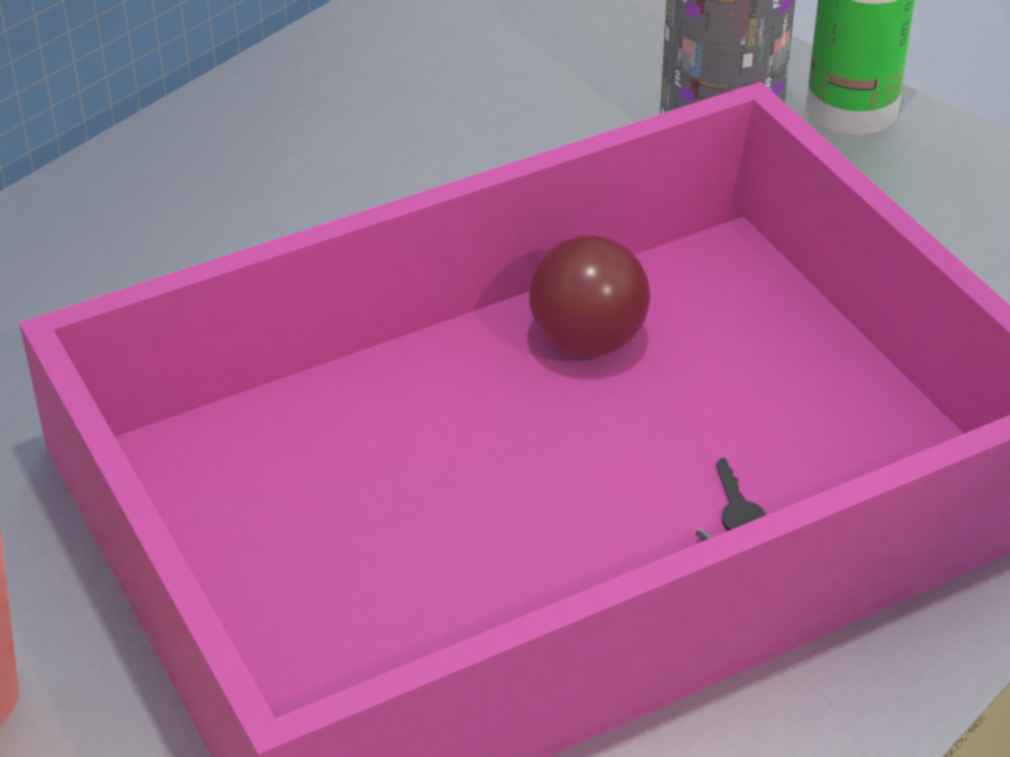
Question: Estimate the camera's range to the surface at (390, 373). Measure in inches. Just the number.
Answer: 37.8

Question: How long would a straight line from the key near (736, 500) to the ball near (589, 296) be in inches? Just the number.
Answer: 4.5

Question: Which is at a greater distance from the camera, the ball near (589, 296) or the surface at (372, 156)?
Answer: surface at (372, 156)

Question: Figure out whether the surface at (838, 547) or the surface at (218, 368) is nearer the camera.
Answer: surface at (838, 547)

